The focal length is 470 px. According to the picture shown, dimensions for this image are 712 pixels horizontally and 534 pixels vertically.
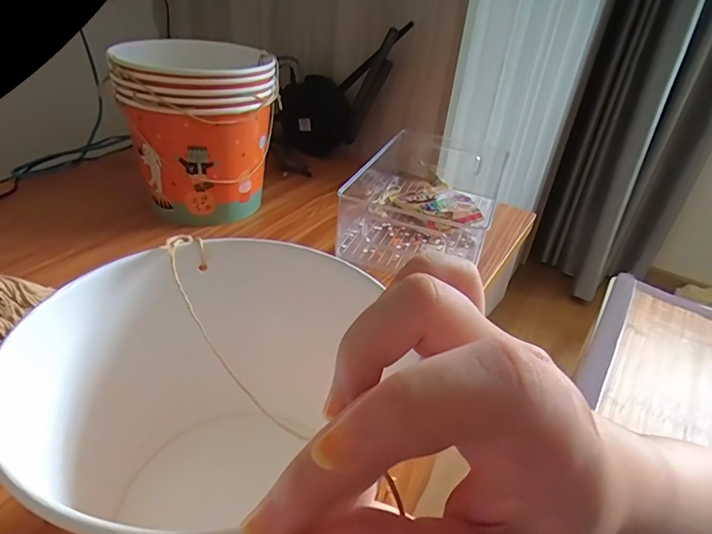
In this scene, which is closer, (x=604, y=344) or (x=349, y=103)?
(x=349, y=103)

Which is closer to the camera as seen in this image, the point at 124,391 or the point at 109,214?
the point at 124,391

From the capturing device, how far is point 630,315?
1.031 metres

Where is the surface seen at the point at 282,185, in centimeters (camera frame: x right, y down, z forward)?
(-9.7, -10.8, 62.9)

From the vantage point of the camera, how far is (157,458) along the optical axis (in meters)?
0.268

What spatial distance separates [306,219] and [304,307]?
0.315 m

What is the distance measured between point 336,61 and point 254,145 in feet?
0.848

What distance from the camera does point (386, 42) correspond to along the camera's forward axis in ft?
2.000

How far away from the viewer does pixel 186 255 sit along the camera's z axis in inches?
10.14

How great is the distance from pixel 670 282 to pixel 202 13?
1868 mm

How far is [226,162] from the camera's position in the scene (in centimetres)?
49.9

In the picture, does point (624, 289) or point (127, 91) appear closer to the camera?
point (127, 91)

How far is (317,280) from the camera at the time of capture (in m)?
0.266

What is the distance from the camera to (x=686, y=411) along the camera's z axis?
0.828 m

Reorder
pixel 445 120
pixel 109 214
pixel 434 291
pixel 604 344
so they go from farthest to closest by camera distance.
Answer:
pixel 604 344, pixel 445 120, pixel 109 214, pixel 434 291

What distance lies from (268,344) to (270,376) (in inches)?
0.79

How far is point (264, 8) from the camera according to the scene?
0.726 meters

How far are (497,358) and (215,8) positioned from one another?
2.791 feet

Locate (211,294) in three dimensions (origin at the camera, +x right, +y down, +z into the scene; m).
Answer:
(-0.082, 0.015, 0.269)

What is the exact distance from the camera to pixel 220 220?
0.542 m

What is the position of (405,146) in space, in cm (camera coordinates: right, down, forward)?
(7.1, -17.2, 67.5)

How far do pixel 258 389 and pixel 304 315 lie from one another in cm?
5.4

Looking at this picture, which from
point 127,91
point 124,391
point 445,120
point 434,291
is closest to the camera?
point 434,291
